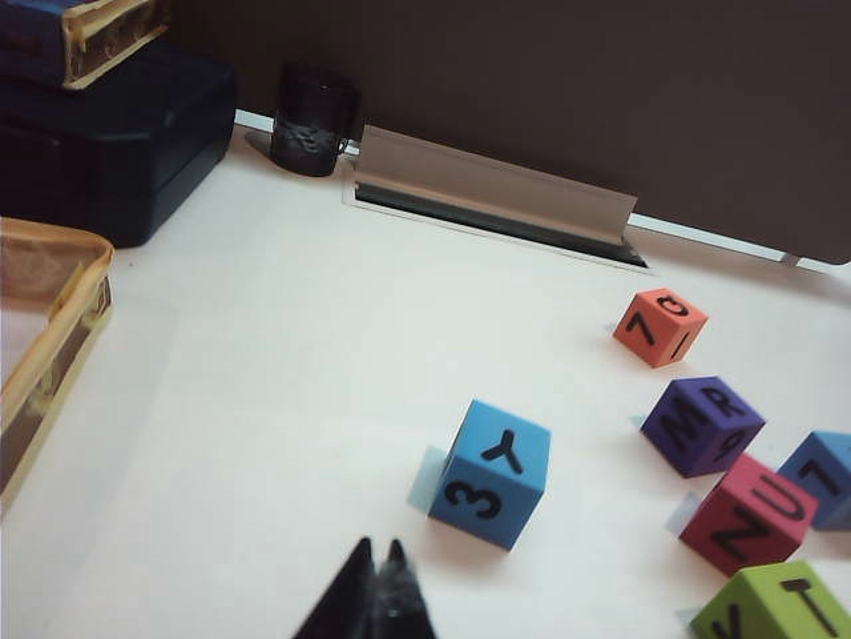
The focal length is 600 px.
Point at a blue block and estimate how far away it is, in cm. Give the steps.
Pixel: (488, 493)
Edges: (470, 531), (519, 418)
Span in the image = √((519 - 470)² + (531 - 418)²) = 123 px
Physical span ≈ 6.9 cm
Depth = focal length × physical span / span in the image = 600 × 6.9 / 123 = 33.7 cm
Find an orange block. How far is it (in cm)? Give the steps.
Pixel: (660, 325)
Edges: (629, 306), (689, 346)
Span in the image = √((689 - 629)² + (346 - 306)²) = 72 px
Physical span ≈ 6.8 cm
Depth = focal length × physical span / span in the image = 600 × 6.8 / 72 = 56.7 cm
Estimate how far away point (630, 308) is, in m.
0.56
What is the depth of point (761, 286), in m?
0.82
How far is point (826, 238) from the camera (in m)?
0.92
